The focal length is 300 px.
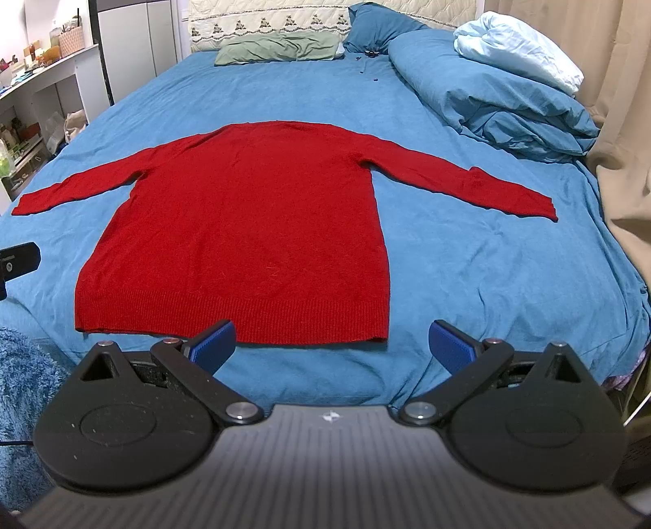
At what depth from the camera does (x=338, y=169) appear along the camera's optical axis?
48.8 centimetres

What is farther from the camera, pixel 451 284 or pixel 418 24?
pixel 418 24

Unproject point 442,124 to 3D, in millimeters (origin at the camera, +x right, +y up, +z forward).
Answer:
(299, 355, 703)

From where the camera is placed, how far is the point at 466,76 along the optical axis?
0.636 meters

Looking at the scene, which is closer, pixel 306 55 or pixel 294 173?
pixel 294 173

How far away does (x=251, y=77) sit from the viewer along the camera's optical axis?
3.287ft

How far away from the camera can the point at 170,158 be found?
50.4cm

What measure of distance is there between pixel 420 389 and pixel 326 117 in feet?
2.190

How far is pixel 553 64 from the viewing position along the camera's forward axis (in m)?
0.533

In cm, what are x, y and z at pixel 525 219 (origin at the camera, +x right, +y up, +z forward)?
(36.2, 7.3, 47.0)

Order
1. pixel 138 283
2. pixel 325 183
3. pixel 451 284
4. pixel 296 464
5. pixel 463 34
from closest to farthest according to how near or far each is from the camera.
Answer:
pixel 296 464 → pixel 138 283 → pixel 451 284 → pixel 325 183 → pixel 463 34

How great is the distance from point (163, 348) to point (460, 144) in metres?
0.721

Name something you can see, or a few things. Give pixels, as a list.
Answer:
- curtain (619, 122)

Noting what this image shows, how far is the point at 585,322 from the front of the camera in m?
0.318

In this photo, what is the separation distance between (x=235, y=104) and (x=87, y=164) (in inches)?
18.22

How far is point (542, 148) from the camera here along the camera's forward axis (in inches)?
25.45

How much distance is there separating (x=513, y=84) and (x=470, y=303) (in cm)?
66.4

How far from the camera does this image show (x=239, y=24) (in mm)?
1370
